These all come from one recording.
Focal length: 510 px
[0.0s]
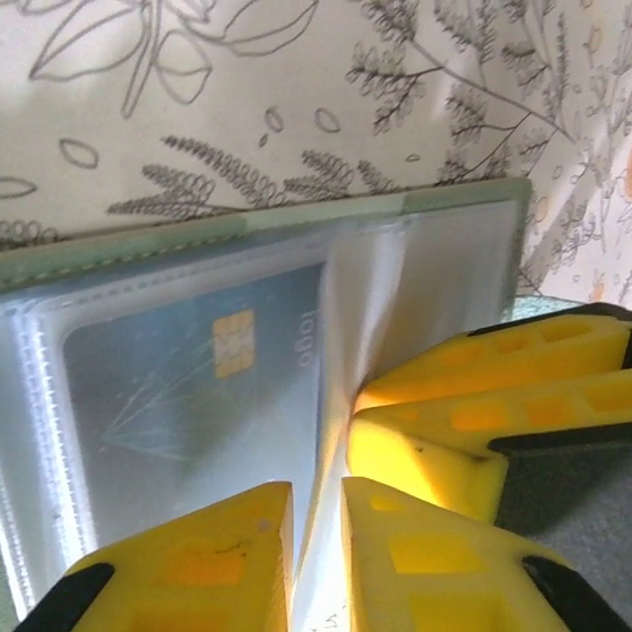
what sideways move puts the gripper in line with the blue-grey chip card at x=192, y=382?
left 0.021m
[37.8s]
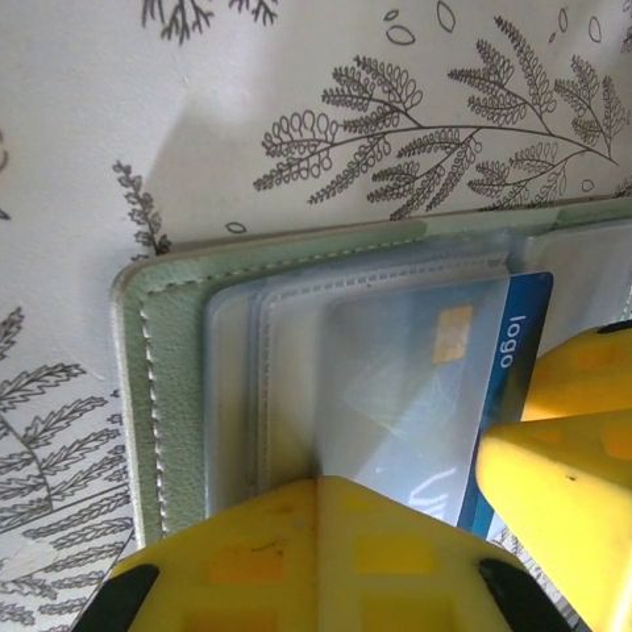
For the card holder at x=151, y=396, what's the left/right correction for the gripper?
left 0.025m
